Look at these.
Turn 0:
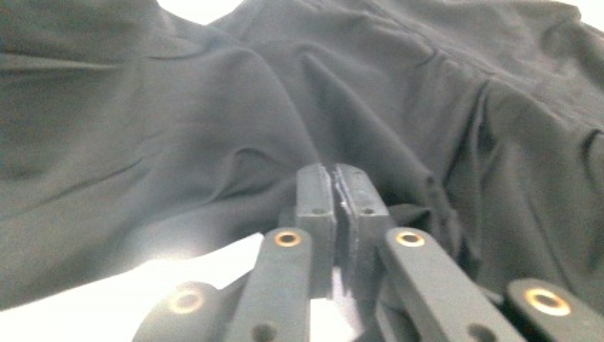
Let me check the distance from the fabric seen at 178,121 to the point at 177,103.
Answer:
12 millimeters
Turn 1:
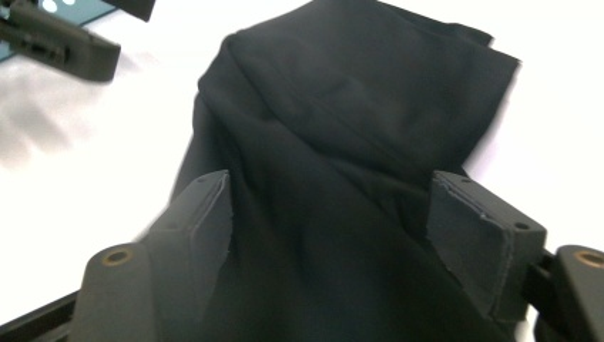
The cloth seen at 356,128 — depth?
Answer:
178 millimeters
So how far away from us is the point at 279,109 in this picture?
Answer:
189 millimeters
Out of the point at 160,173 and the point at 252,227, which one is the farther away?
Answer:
The point at 160,173
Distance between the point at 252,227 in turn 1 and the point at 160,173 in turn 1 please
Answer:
72 millimeters
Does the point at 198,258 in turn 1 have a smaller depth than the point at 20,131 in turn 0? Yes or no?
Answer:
Yes
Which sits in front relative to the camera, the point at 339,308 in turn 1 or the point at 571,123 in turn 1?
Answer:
The point at 339,308 in turn 1
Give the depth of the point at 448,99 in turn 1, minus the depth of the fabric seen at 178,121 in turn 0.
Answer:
30 millimeters
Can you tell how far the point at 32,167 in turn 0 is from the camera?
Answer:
129 millimeters
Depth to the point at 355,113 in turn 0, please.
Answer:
152 millimeters
